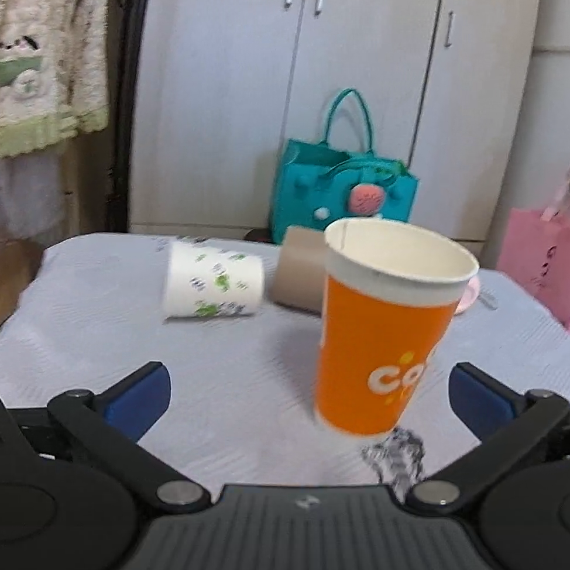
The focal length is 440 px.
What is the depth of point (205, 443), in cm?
25.0
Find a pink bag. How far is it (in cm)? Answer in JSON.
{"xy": [548, 250], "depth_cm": 97.5}
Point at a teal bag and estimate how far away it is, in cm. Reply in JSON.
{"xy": [320, 186], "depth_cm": 87.6}
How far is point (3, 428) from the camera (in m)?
0.069
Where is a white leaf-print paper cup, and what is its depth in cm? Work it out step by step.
Location: (210, 281)
Edge pixels: (210, 316), (220, 250)
Size in pixels = √((220 − 210)² + (316 − 250)²) = 67 px
Physical size ≈ 5.7 cm
Distance = focal length × physical size / size in pixels = 440 × 5.7 / 67 = 37.4 cm
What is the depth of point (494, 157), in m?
1.201
